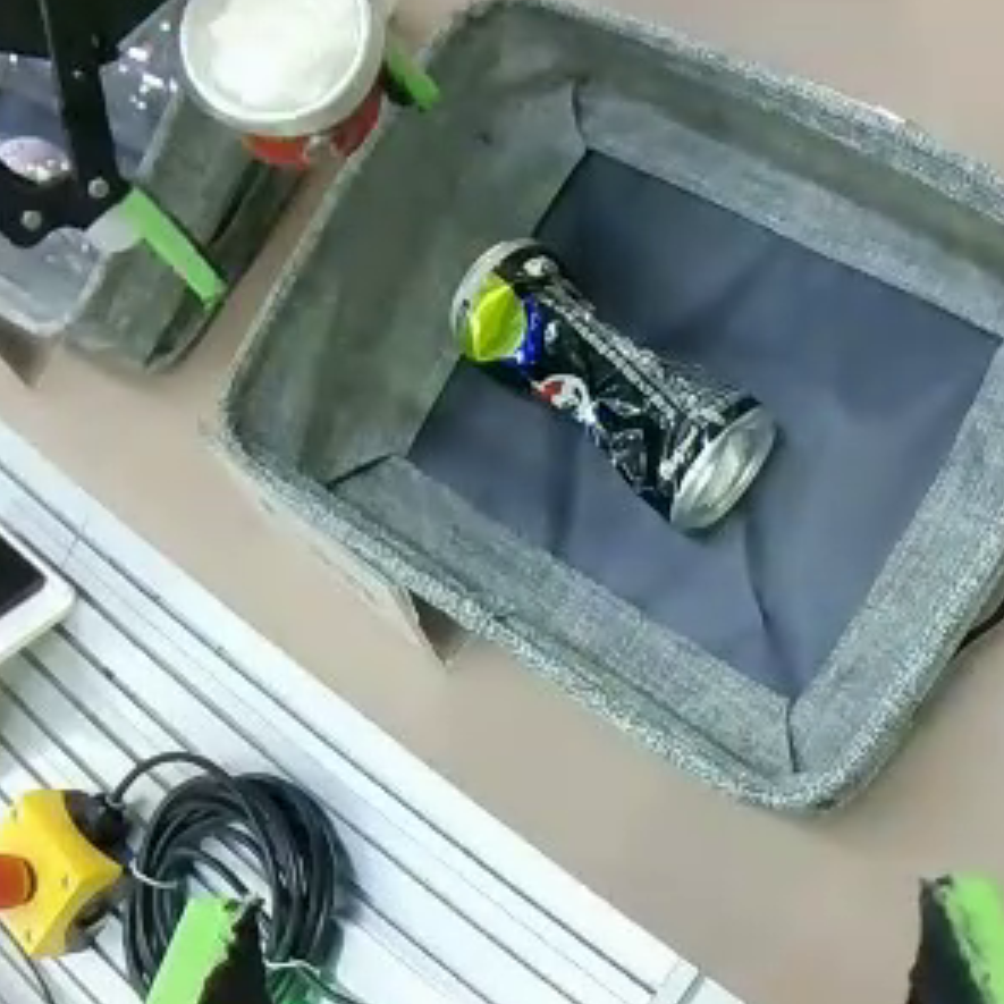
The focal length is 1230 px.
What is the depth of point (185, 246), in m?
0.313
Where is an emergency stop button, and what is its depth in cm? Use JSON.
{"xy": [18, 883], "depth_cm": 66.2}
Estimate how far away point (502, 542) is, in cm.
50.7
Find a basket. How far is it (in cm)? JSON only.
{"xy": [944, 644], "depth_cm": 37.1}
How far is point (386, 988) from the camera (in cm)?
64.8
